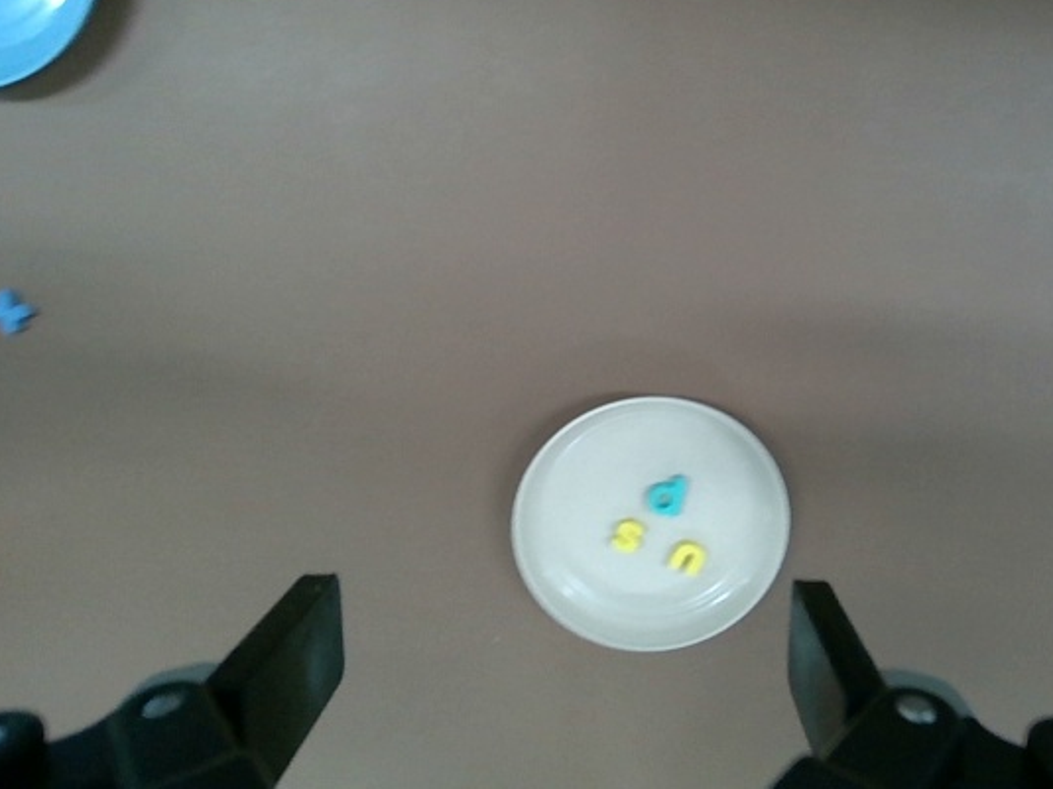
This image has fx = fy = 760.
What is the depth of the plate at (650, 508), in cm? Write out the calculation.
True size ~ 20.0 cm
Opposite edges: (512, 524), (788, 524)
Size in the image = 788 - 512 = 276 px
Depth = focal length * true size / size in the image = 760 * 20.0 / 276 = 55.1 cm
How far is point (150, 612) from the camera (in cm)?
58.6
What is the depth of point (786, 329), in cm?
54.9
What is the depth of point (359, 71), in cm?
51.3
